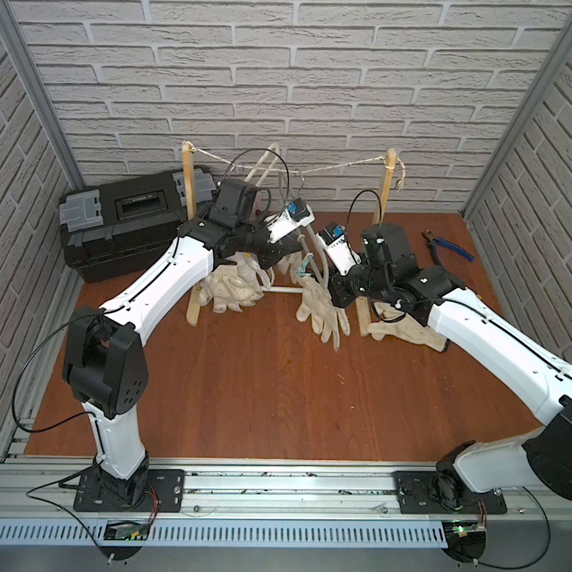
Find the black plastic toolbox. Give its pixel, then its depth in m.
(117, 232), 0.950 m
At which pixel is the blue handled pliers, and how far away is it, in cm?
(433, 241), 114.0 cm
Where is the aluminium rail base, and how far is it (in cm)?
(301, 518), 72.7 cm
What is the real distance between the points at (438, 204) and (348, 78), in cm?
53.9
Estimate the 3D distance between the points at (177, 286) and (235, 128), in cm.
63.0
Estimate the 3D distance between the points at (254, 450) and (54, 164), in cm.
87.6
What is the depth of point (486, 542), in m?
0.71
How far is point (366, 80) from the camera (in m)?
0.95
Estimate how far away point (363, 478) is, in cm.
78.5
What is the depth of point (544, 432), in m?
0.44
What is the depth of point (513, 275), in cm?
105.1
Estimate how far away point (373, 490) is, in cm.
76.7
